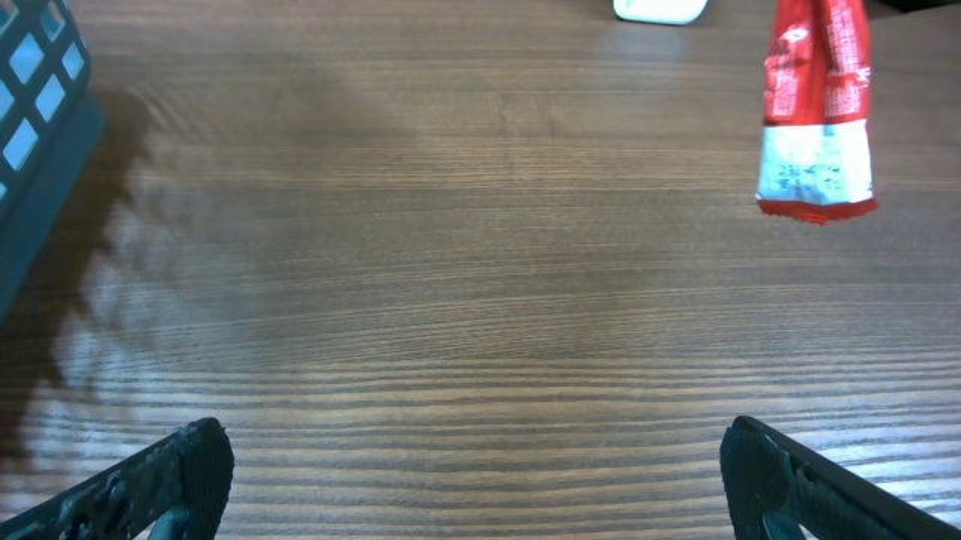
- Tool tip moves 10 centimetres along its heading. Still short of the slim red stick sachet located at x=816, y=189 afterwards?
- Nope
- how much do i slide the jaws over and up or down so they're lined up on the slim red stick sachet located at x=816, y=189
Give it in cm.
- 10.3 centimetres right and 2.9 centimetres up
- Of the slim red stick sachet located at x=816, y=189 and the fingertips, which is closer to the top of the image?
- The slim red stick sachet located at x=816, y=189
